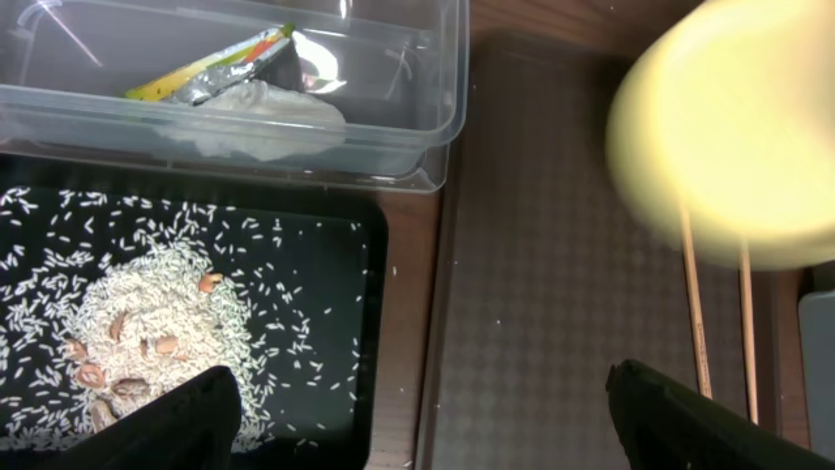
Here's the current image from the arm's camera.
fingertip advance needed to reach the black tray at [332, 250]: 207 millimetres
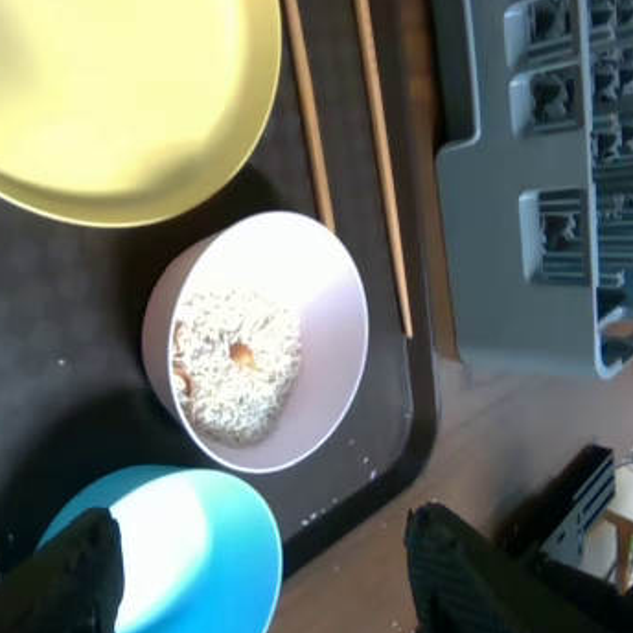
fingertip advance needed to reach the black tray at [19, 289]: 154 millimetres
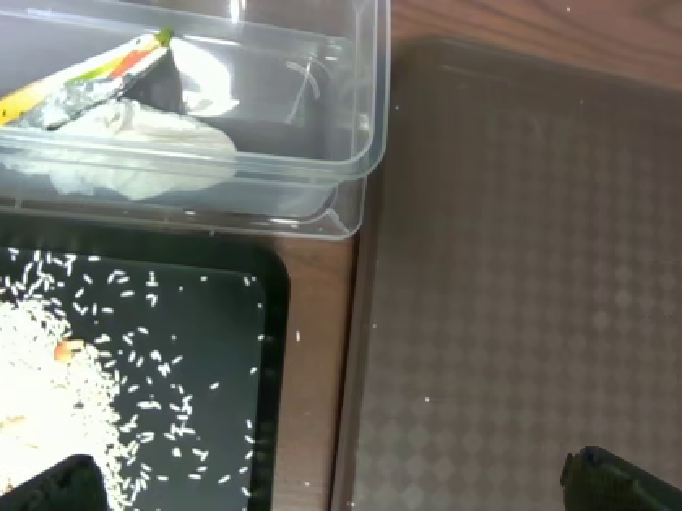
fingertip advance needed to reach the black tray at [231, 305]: 210 millimetres
